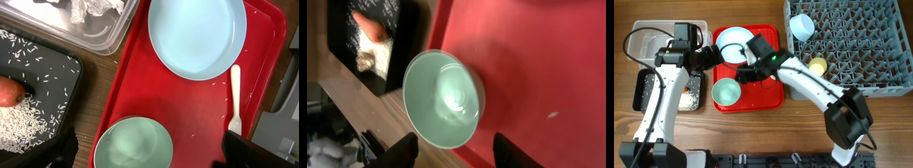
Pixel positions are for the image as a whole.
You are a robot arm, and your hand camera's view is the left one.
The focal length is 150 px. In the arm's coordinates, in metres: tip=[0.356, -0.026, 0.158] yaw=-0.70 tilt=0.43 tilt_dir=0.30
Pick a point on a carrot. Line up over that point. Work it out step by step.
Carrot: at (10, 91)
Going straight down, the gripper lands at: (125, 94)
Offset right in the image ≈ -0.152 m
Offset up in the image ≈ 0.012 m
Image right, in the arm's axes = (cos(yaw), sin(yaw)) = (cos(-0.70), sin(-0.70)) = (0.765, -0.644)
Image up, in the arm's axes = (-sin(yaw), cos(yaw)) = (0.644, 0.765)
Move = offset right * image right + offset up * image up = -0.152 * (0.765, -0.644) + 0.012 * (0.644, 0.765) = (-0.109, 0.107) m
Goal = tip + move = (0.356, -0.026) + (-0.109, 0.107) = (0.247, 0.081) m
Length of the move = sqrt((-0.109)^2 + 0.107^2) = 0.153 m
Already lined up (within 0.02 m)? 0.153 >= 0.02, so no
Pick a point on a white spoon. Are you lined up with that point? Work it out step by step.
White spoon: at (235, 100)
Going straight down, the gripper lands at: (125, 94)
Offset right in the image ≈ 0.219 m
Offset up in the image ≈ -0.018 m
Image right, in the arm's axes = (cos(yaw), sin(yaw)) = (cos(-0.70), sin(-0.70)) = (0.765, -0.644)
Image up, in the arm's axes = (-sin(yaw), cos(yaw)) = (0.644, 0.765)
Move = offset right * image right + offset up * image up = 0.219 * (0.765, -0.644) + (-0.018) * (0.644, 0.765) = (0.156, -0.155) m
Goal = tip + move = (0.356, -0.026) + (0.156, -0.155) = (0.512, -0.181) m
Length of the move = sqrt(0.156^2 + (-0.155)^2) = 0.220 m
Lined up (within 0.02 m)? 0.220 >= 0.02, so no
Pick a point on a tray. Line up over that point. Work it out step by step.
Tray: at (187, 135)
Going straight down, the gripper lands at: (125, 94)
Offset right in the image ≈ 0.120 m
Offset up in the image ≈ -0.085 m
Image right, in the arm's axes = (cos(yaw), sin(yaw)) = (cos(-0.70), sin(-0.70)) = (0.765, -0.644)
Image up, in the arm's axes = (-sin(yaw), cos(yaw)) = (0.644, 0.765)
Move = offset right * image right + offset up * image up = 0.120 * (0.765, -0.644) + (-0.085) * (0.644, 0.765) = (0.037, -0.142) m
Goal = tip + move = (0.356, -0.026) + (0.037, -0.142) = (0.393, -0.168) m
Length of the move = sqrt(0.037^2 + (-0.142)^2) = 0.147 m
Already lined up (within 0.02 m)? 0.147 >= 0.02, so no
